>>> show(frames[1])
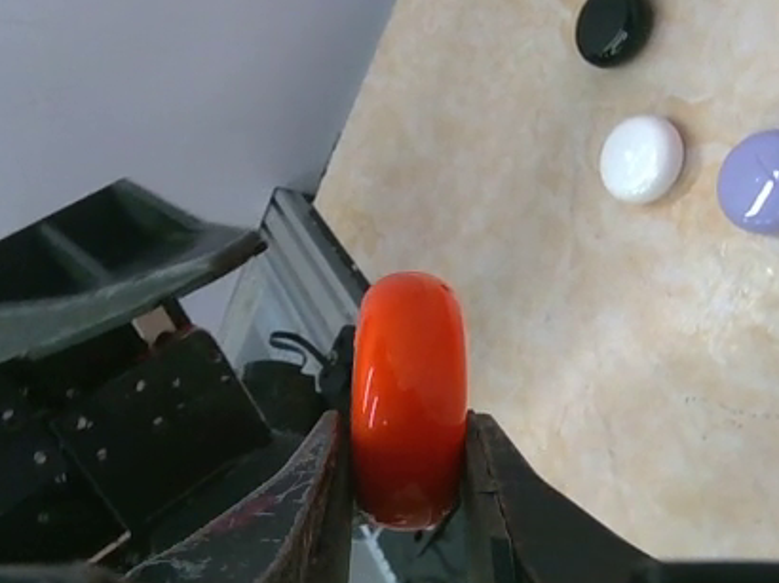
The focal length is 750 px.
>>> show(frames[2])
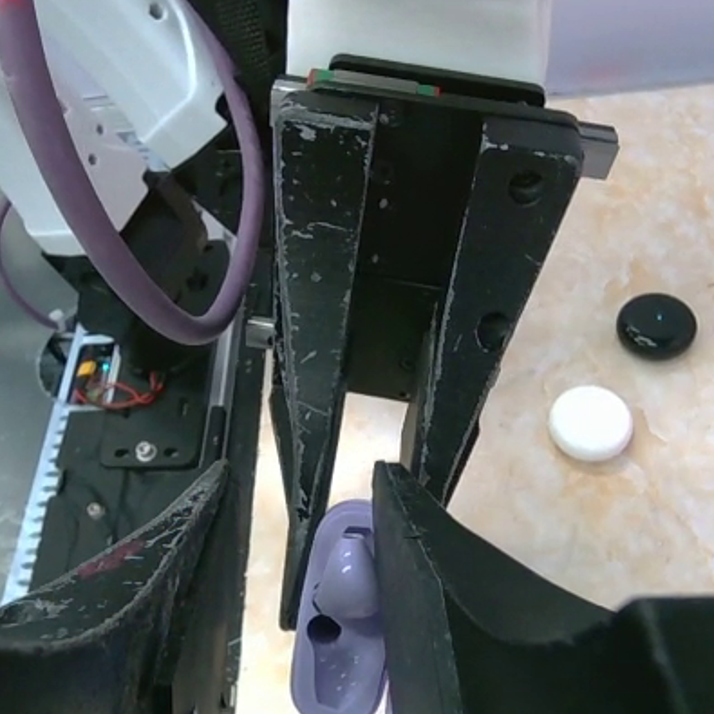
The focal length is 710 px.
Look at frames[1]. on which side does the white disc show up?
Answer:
right
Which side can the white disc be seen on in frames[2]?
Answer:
right
